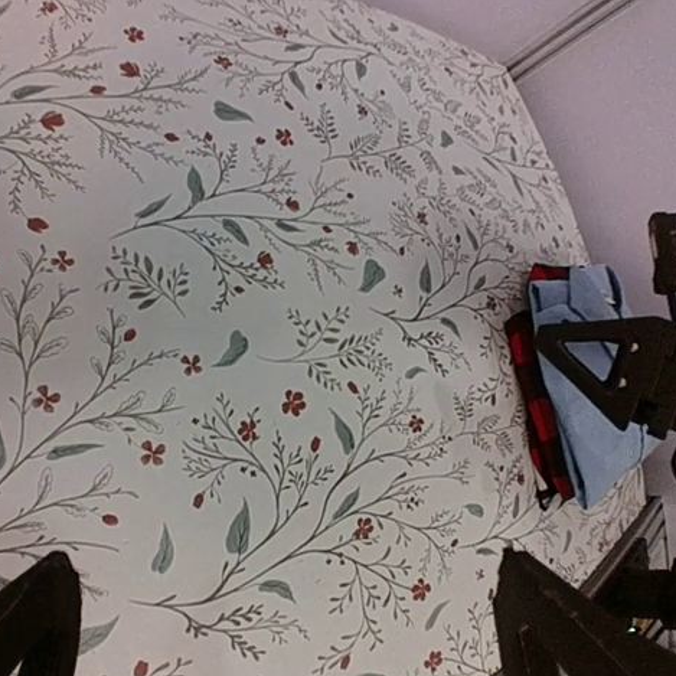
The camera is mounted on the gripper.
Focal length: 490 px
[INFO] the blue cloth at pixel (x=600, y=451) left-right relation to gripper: right
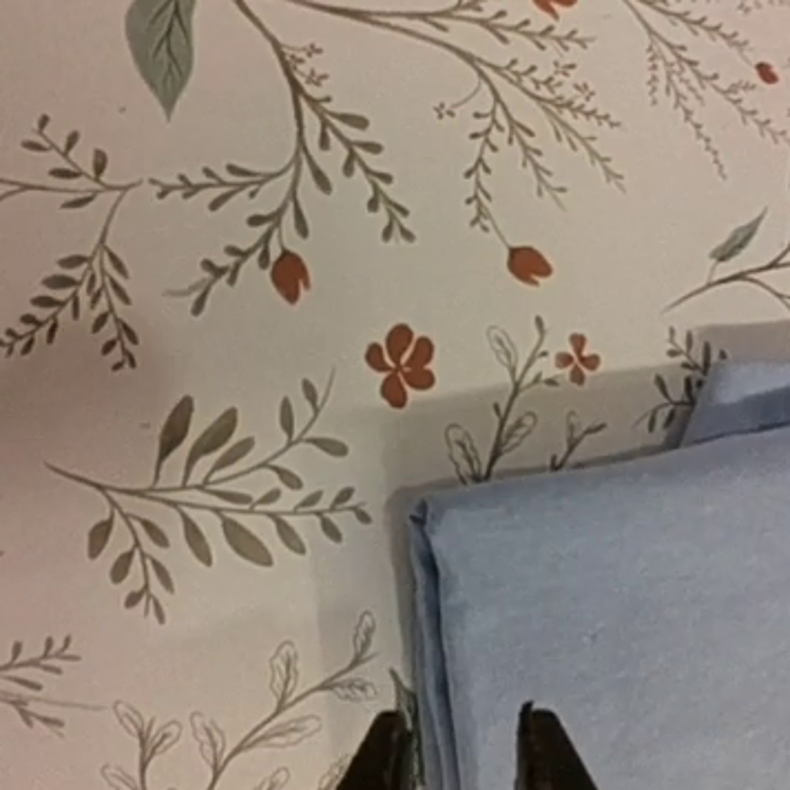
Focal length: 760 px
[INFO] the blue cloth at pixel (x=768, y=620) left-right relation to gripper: right
